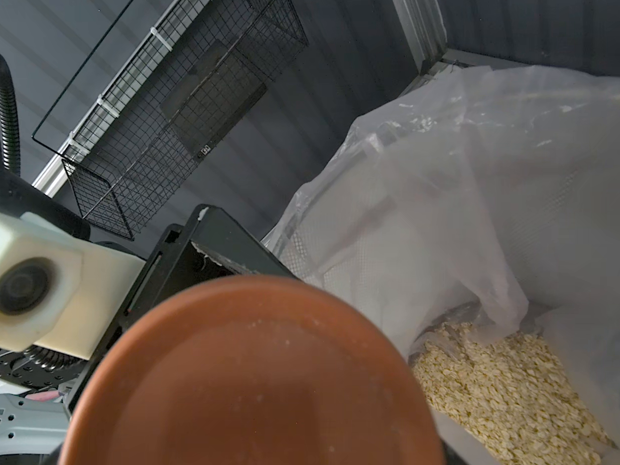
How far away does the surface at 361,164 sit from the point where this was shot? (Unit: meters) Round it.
0.25m
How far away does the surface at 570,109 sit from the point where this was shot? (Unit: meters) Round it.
0.19m
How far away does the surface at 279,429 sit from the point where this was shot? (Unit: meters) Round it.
0.07m
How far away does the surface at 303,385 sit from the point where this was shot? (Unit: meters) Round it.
0.07m
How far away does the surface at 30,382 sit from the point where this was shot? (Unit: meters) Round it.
0.19m
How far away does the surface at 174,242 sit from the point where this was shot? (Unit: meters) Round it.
0.15m
